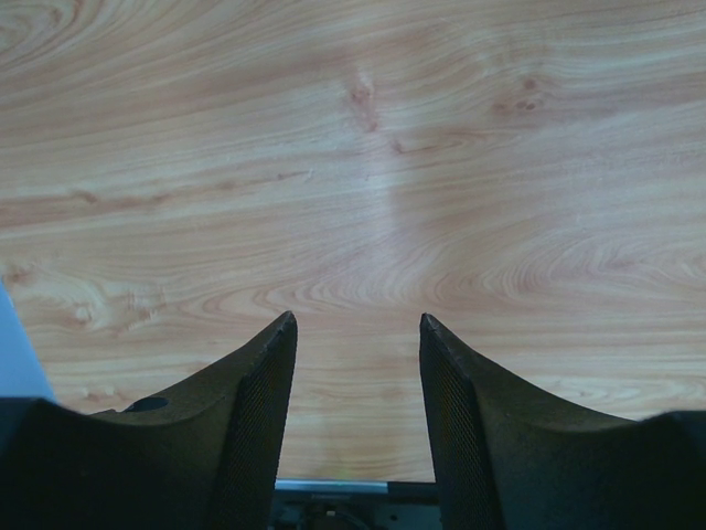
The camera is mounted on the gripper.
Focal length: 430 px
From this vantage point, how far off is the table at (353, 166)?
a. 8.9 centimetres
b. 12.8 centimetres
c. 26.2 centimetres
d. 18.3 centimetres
c. 26.2 centimetres
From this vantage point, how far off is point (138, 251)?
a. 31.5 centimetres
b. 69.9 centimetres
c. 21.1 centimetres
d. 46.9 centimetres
a. 31.5 centimetres
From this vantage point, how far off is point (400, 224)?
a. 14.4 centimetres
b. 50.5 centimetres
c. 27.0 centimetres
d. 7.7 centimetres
c. 27.0 centimetres
